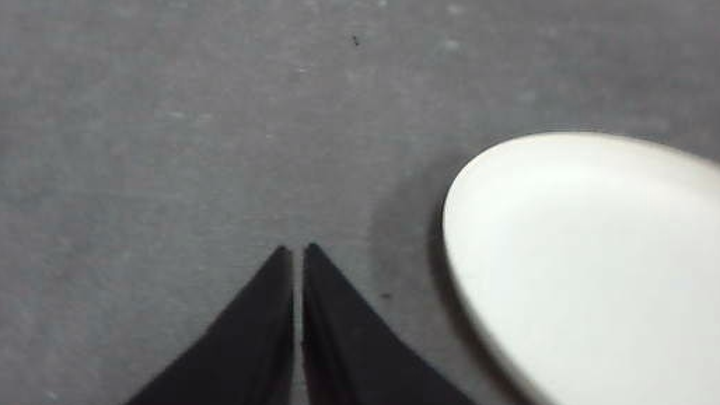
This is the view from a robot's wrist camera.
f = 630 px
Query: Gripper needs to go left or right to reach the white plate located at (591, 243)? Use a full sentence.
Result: From the hand's current position, the white plate is to the right.
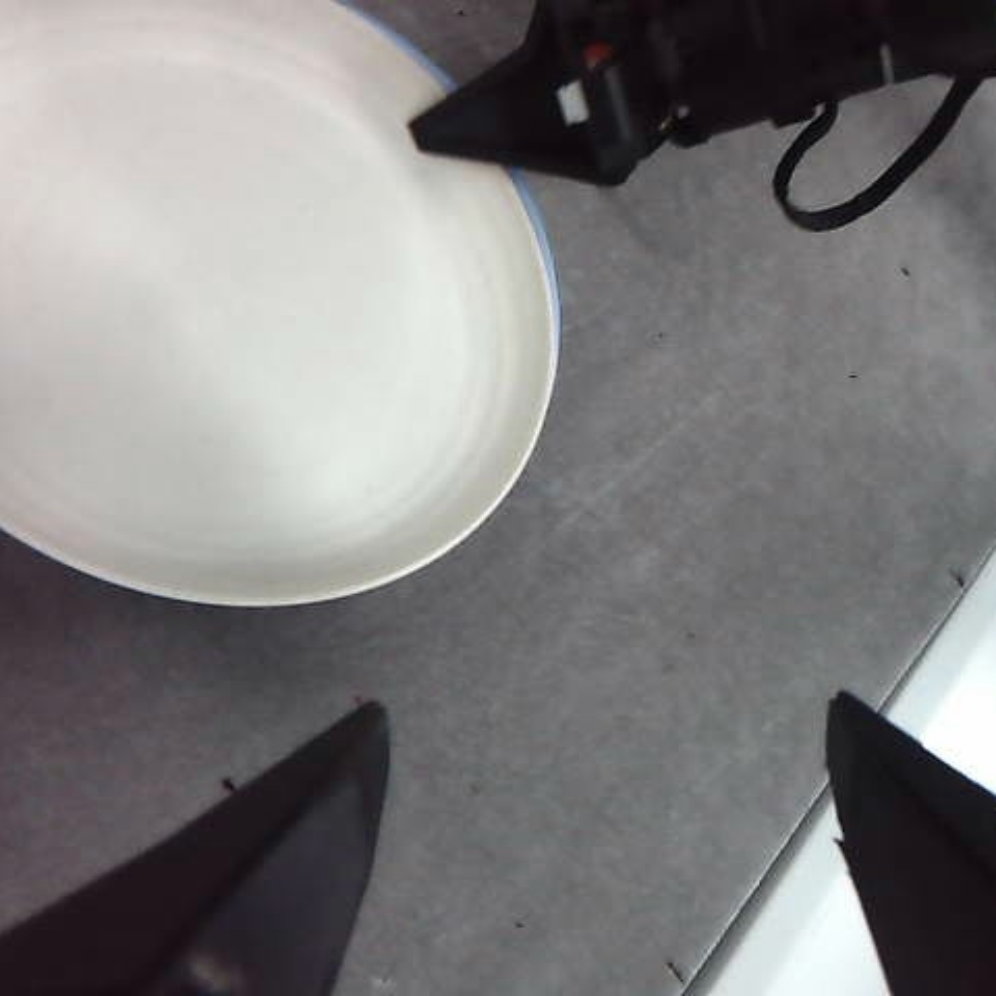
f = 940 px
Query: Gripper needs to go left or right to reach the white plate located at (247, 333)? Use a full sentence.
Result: From the hand's current position, the white plate is to the left.
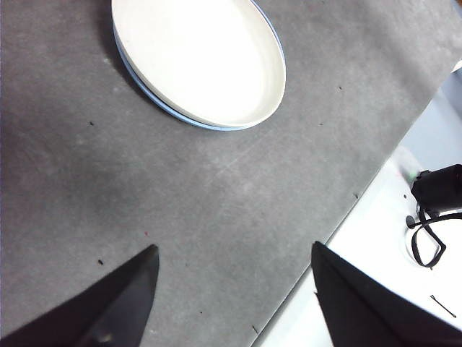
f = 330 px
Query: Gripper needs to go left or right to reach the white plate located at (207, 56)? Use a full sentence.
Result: From the hand's current position, the white plate located at (207, 56) is to the left.
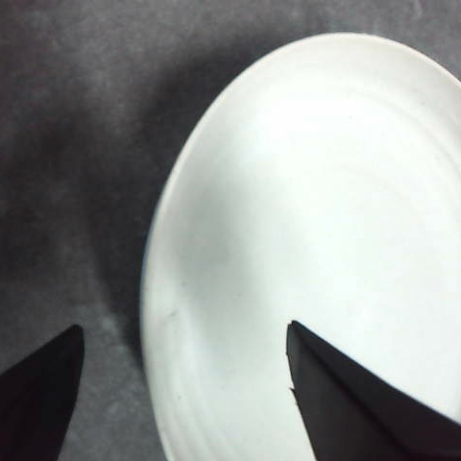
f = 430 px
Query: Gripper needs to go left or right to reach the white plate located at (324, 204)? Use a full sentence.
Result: From the hand's current position, the white plate is to the right.
